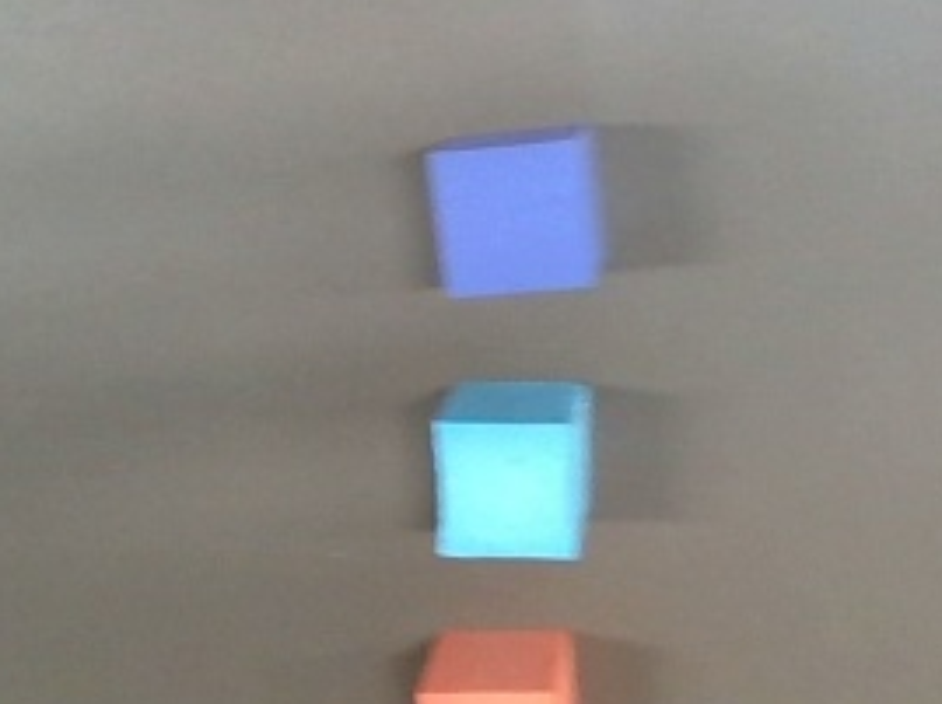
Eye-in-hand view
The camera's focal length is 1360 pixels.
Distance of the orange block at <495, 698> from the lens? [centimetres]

60.7 centimetres.

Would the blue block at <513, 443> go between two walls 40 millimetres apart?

No.

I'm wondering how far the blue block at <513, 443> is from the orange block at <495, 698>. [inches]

4.9 inches.

